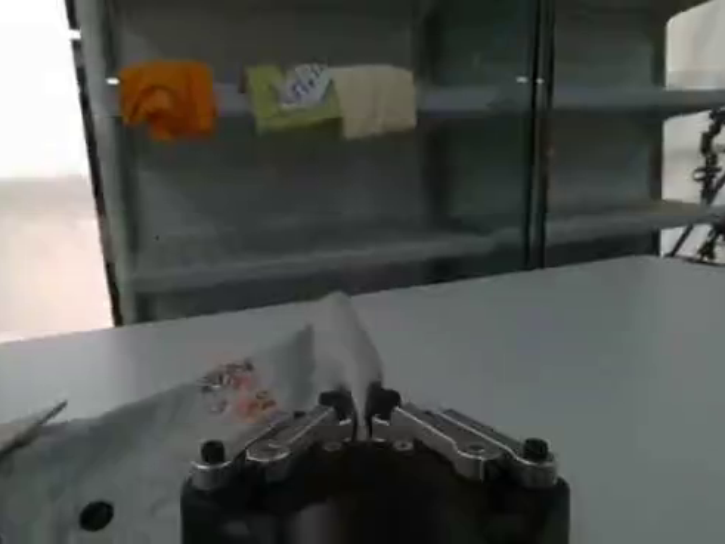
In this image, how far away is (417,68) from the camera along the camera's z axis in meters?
1.560

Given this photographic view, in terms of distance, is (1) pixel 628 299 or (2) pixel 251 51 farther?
(2) pixel 251 51

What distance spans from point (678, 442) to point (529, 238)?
971mm

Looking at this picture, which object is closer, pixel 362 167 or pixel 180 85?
pixel 180 85

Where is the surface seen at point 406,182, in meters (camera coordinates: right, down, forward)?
(0.139, -0.287, 1.588)

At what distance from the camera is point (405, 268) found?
1589mm

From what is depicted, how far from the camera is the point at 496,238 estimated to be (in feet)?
4.306

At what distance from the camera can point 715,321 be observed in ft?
1.609

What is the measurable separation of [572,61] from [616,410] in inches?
68.40

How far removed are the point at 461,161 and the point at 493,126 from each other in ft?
0.601

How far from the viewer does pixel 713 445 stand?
0.951 feet

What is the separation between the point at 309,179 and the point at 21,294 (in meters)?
0.971

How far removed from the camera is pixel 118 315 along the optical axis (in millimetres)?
908

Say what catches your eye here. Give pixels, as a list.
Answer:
- grey cloth (152,429)

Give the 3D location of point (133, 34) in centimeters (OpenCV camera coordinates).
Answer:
(-61.1, -63.2, 125.9)

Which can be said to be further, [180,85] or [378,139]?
[378,139]

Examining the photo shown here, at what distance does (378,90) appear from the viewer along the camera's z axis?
1.118 meters

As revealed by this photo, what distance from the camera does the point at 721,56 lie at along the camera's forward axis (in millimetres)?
2341
